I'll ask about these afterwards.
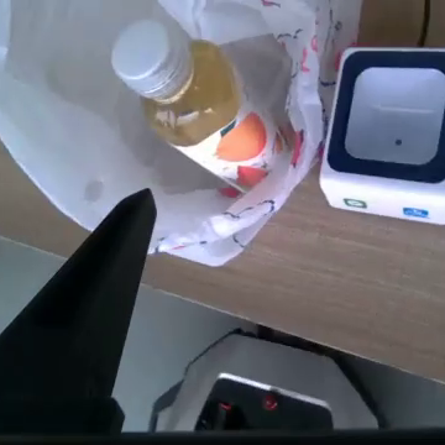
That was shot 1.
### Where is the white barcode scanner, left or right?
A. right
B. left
A. right

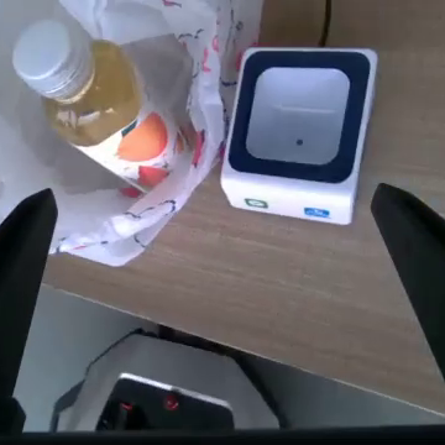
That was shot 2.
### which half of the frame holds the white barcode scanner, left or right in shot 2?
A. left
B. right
B. right

